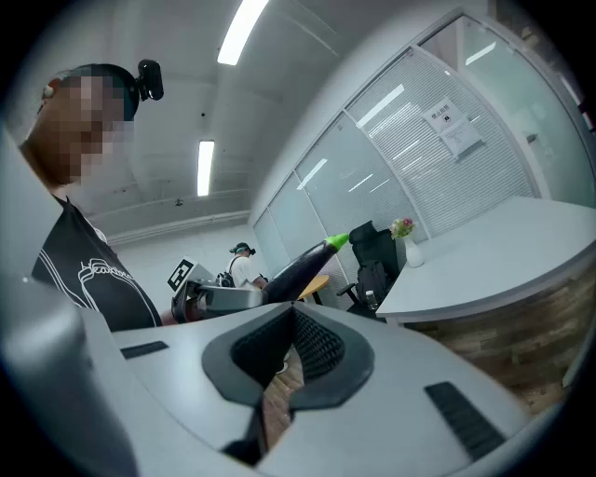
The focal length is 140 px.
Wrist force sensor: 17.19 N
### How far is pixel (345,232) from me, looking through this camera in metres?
~1.74 m

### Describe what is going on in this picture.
A wide fisheye view from a gripper shows an office with frosted glass partitions, a white table and bright ceiling lights. A person in a dark printed shirt with a camera on their head stands at the left, and a dark object with a green tip is held up near the middle by another gripper. A second person wearing a cap is in the background.

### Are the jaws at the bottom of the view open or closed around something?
Open, with nothing between them

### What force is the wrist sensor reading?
17.19 N

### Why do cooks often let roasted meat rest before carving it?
Resting helps the meat hold on to its juices, so less runs out when it is cut.

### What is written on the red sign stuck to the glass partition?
The sign on the glass is white, not red, and its writing is too small to read clearly.

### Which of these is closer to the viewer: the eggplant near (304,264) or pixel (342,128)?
the eggplant near (304,264)

